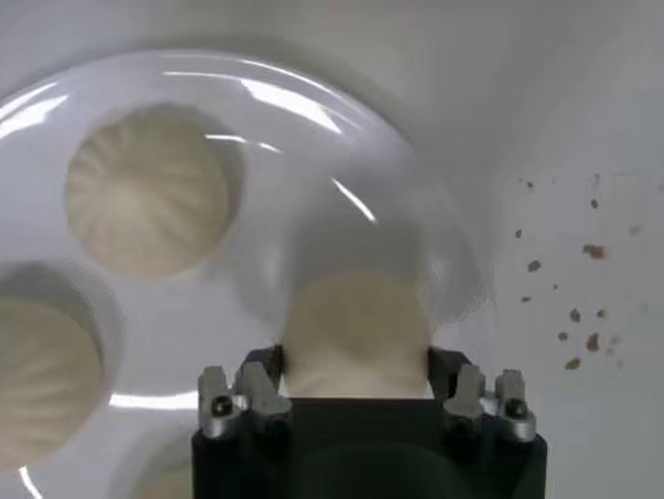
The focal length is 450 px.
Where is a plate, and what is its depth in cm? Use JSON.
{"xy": [344, 206], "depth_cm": 25.4}
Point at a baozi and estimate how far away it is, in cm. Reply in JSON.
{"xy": [145, 179], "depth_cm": 20.5}
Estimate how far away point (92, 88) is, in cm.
22.7
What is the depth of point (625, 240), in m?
0.28
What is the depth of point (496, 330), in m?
0.26
